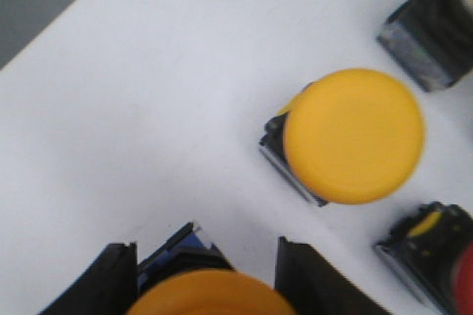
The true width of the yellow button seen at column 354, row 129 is 3.7 cm.
